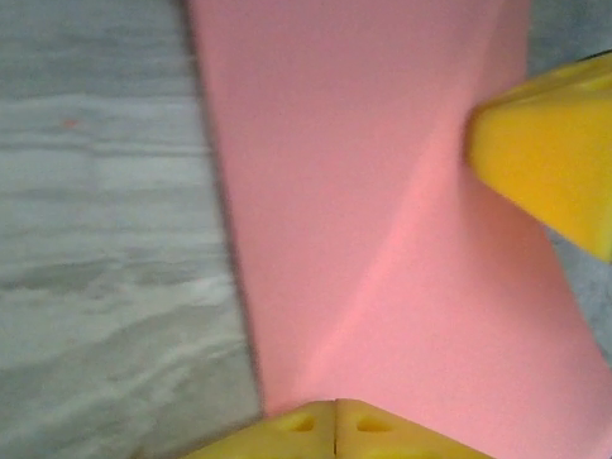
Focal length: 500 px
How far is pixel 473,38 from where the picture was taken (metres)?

approx. 0.112 m

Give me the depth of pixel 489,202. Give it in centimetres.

approx. 13.3 cm

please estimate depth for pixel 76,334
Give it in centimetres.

approx. 6.6 cm

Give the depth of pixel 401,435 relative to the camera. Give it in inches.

approx. 2.9 in

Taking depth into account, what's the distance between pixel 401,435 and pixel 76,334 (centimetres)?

approx. 4.8 cm

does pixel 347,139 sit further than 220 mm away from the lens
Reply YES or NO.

NO

